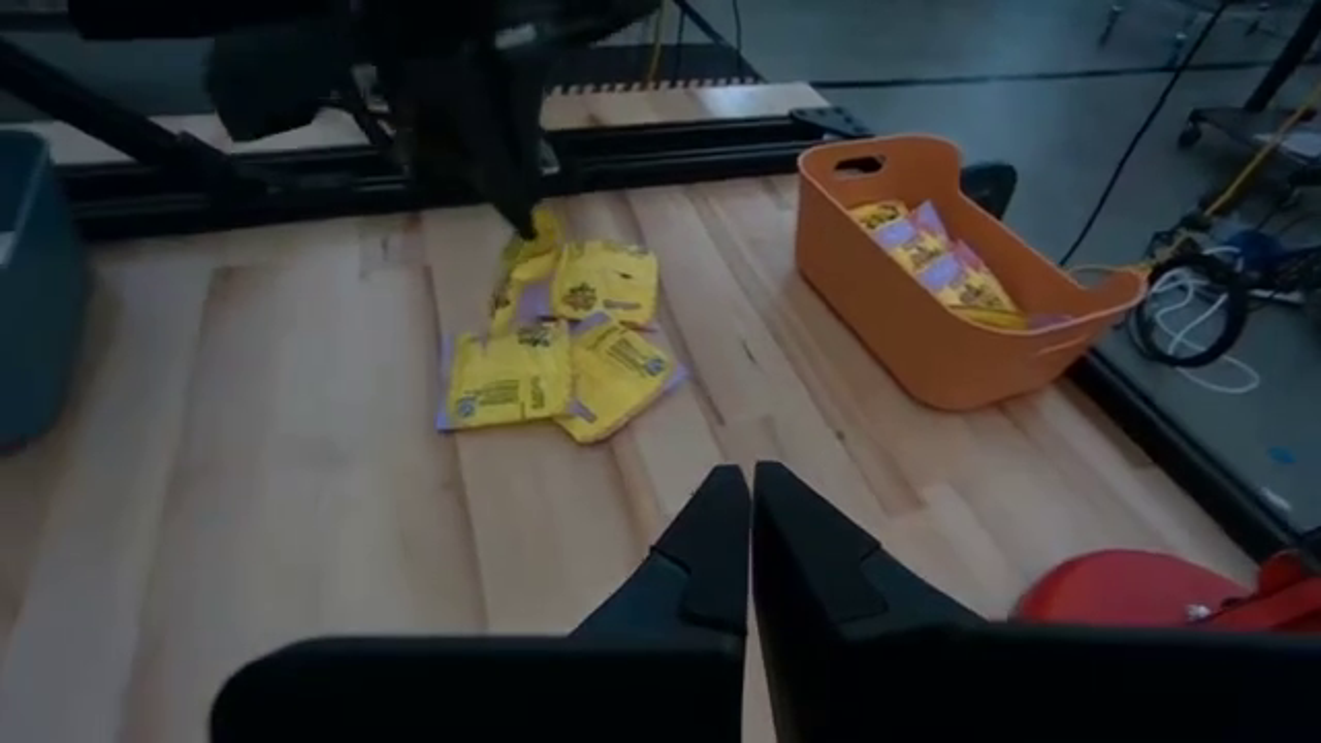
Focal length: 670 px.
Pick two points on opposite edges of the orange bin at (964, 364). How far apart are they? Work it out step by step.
Real span ≈ 19.8 cm
Edge pixels: (801, 178), (1068, 365)
Span in the image = √((1068 - 801)² + (365 - 178)²) = 326 px
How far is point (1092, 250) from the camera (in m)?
2.130
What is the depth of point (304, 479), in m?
0.334
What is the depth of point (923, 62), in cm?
321.0
